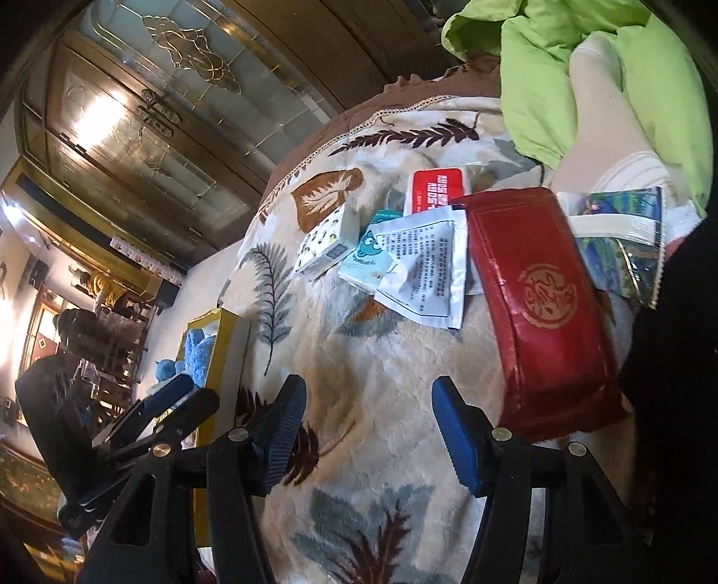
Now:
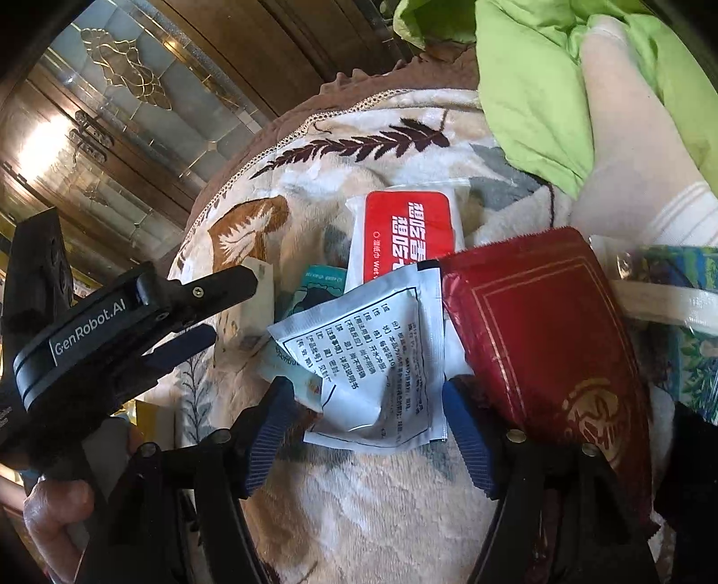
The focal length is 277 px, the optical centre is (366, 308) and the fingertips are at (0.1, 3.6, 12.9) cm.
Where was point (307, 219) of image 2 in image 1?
[377, 183]
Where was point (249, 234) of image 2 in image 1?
[331, 193]
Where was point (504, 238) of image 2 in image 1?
[496, 190]
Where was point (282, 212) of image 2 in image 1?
[358, 178]
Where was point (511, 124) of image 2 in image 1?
[517, 123]
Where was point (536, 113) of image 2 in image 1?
[535, 115]
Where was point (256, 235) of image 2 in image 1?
[338, 192]
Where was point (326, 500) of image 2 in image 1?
[373, 362]
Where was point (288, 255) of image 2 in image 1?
[363, 205]
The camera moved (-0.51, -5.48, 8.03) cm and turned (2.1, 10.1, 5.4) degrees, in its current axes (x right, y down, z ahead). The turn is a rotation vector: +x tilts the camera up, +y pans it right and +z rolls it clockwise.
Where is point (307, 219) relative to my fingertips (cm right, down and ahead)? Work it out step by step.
Same point in image 1: (377, 183)
Lens distortion: too large to triangulate
Depth ≈ 19.5 cm
Right of the camera ≈ -4.4 cm
Down from the camera ≈ -6.6 cm
From the fingertips = (right, down, depth) − fingertips = (-4.4, -6.6, 19.5) − (0.1, 3.6, 12.9) = (-4.5, -10.2, 6.6) cm
If I closed now, would that point be between the fingertips? no
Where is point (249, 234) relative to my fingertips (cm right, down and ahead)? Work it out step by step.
Same point in image 1: (331, 193)
Lens distortion: too large to triangulate
Depth ≈ 22.4 cm
Right of the camera ≈ -10.3 cm
Down from the camera ≈ -6.6 cm
From the fingertips = (right, down, depth) − fingertips = (-10.3, -6.6, 22.4) − (0.1, 3.6, 12.9) = (-10.4, -10.2, 9.5) cm
If I closed now, would that point be between the fingertips? no
